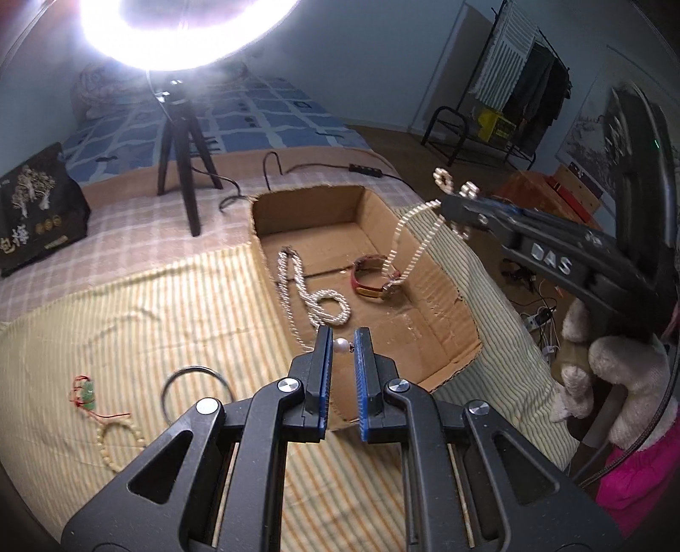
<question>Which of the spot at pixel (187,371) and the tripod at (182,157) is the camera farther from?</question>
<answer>the tripod at (182,157)</answer>
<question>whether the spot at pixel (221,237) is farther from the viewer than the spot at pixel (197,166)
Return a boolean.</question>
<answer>false</answer>
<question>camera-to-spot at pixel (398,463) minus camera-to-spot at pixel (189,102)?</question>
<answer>about -1.7 inches</answer>
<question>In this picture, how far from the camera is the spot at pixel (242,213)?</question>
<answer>about 13.9 inches</answer>
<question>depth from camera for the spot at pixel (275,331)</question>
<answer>about 9.9 inches</answer>
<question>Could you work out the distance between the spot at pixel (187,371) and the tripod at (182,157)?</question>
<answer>about 9.7 inches</answer>
